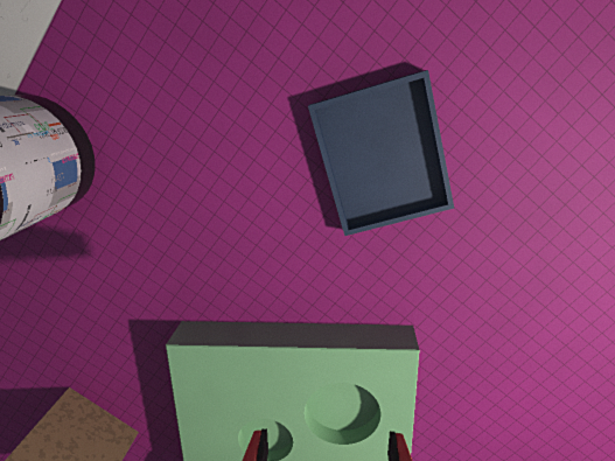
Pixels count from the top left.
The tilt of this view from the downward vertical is 18°.
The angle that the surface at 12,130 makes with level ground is 90°.
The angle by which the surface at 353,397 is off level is 0°.
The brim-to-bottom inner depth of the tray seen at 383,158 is 0.3 inches.
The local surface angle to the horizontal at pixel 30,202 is 90°.
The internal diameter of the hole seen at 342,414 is 1.7 inches.
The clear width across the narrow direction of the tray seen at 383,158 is 2.1 inches.
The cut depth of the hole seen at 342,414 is 0.5 inches.
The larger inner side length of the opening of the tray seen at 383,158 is 2.4 inches.
